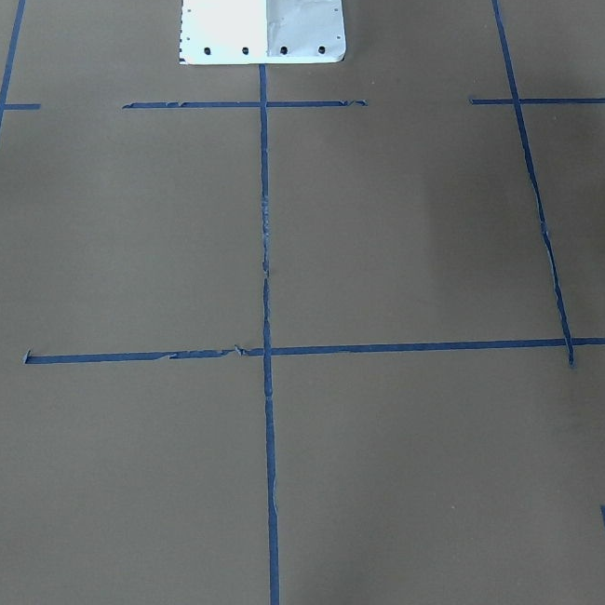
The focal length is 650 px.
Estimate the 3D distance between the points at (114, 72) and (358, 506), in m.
0.737
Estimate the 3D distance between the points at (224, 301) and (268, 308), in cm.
5.9
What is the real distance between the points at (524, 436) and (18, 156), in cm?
79.4
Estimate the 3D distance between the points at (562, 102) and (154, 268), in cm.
68.0
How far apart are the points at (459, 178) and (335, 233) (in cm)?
21.1
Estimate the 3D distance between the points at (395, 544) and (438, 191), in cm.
48.4
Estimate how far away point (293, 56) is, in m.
1.022
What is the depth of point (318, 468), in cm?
77.8
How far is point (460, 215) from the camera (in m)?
0.929
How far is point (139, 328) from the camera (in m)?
0.842
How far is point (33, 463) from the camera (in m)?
0.764
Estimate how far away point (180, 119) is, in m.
0.972
